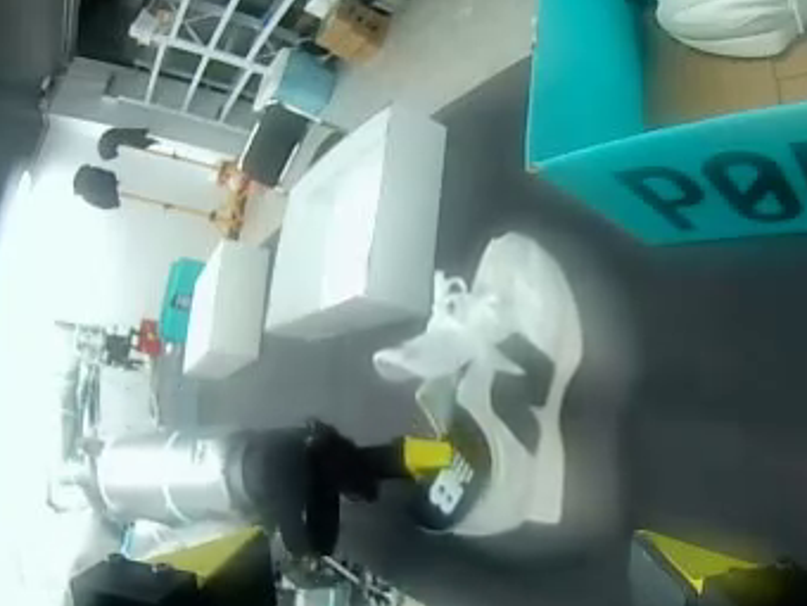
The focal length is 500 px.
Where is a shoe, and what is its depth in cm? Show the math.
Position in the image: (506, 341)
Endpoints: (462, 285), (528, 519)
Apparent size = √((528 - 462)² + (519 - 285)²) = 243 px
True size ≈ 22.3 cm
Depth = focal length × true size / apparent size = 500 × 22.3 / 243 = 45.9 cm
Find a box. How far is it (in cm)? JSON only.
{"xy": [354, 32], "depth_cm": 268.7}
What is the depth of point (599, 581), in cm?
39.8
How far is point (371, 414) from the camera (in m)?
0.73
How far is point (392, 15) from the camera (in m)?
2.83
